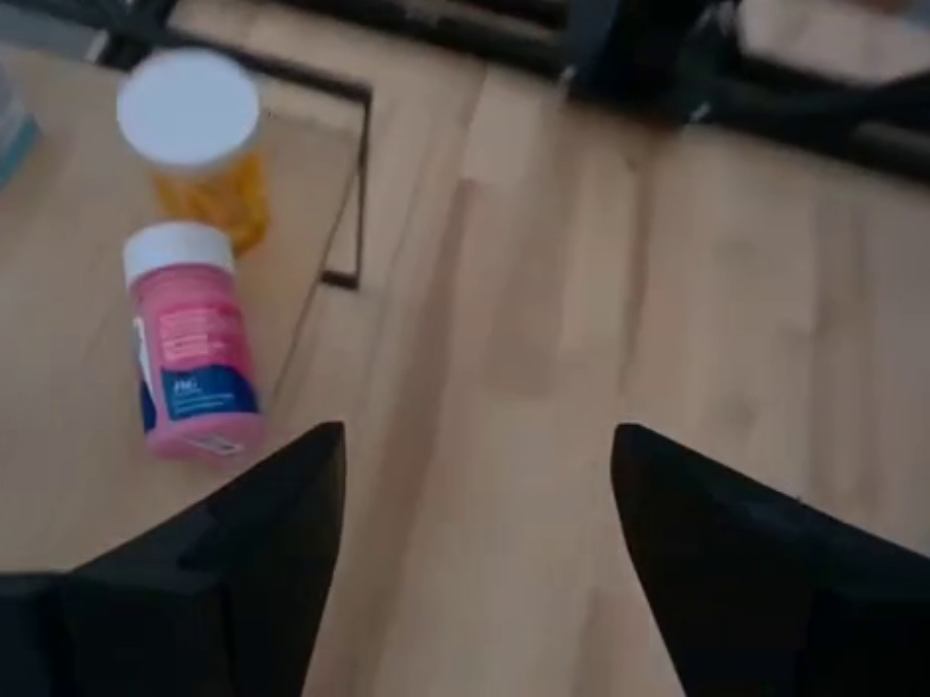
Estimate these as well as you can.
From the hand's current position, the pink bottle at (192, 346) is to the left.
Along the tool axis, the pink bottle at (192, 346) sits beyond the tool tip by 0.10 meters.
